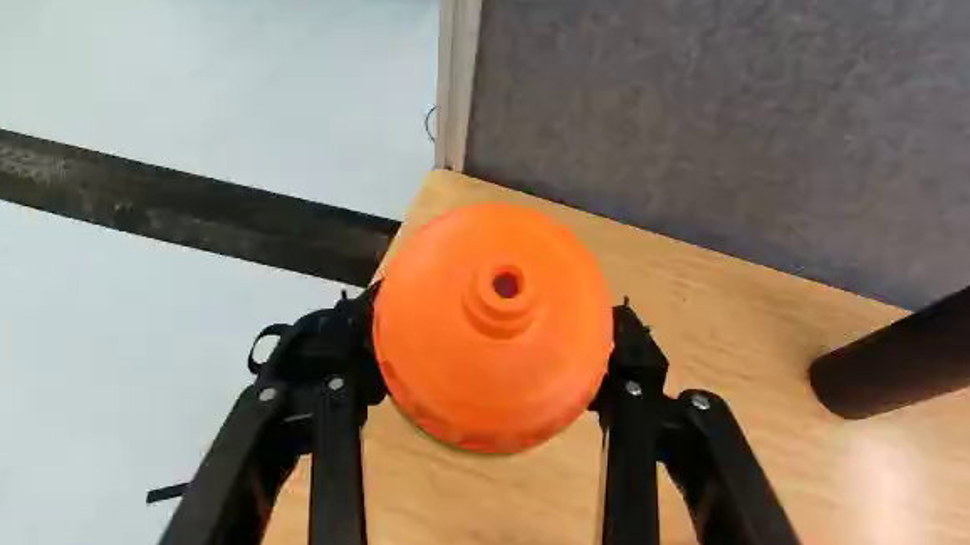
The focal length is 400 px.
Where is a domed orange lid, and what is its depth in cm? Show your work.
Pixel: (492, 332)
Endpoints: (492, 205), (492, 451)
Apparent size = 451 - 205 = 246 px
Real size ~ 6.9 cm
Distance = focal length * real size / apparent size = 400 * 6.9 / 246 = 11.2 cm
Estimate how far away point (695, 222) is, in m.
0.573
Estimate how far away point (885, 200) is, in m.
0.466
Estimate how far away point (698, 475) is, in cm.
11.0
